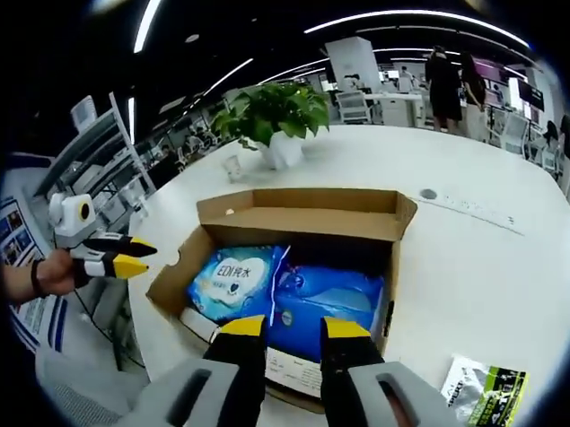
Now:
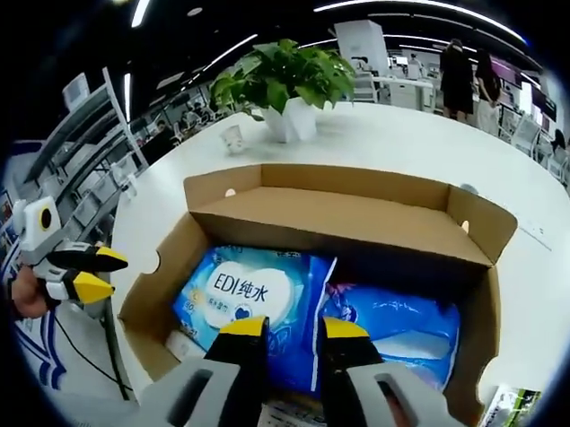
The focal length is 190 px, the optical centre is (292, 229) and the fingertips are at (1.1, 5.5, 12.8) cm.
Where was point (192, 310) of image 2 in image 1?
[201, 293]
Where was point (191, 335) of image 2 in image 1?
[199, 309]
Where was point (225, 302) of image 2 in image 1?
[224, 282]
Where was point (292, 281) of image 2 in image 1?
[265, 263]
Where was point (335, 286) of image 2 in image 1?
[294, 266]
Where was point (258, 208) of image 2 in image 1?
[250, 219]
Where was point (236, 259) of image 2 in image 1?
[233, 255]
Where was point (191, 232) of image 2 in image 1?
[202, 238]
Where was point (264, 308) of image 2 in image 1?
[248, 281]
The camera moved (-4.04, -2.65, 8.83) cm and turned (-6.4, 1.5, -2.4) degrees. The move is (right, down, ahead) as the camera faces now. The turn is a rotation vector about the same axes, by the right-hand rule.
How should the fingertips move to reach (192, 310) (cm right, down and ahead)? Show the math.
In image 1: (201, 293)
Lens distortion: too large to triangulate
Depth: about 17.2 cm
Right of the camera: about -10.9 cm
Down from the camera: about 8.9 cm
From the fingertips = (right, down, depth) - fingertips = (-10.9, 8.9, 17.2) - (1.1, 5.5, 12.8) = (-12.0, 3.4, 4.4) cm
Between the fingers? no
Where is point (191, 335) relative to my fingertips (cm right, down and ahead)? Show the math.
In image 1: (199, 309)
Lens distortion: too large to triangulate
Depth: about 15.5 cm
Right of the camera: about -10.5 cm
Down from the camera: about 11.1 cm
From the fingertips = (right, down, depth) - fingertips = (-10.5, 11.1, 15.5) - (1.1, 5.5, 12.8) = (-11.6, 5.6, 2.7) cm
Between the fingers? no
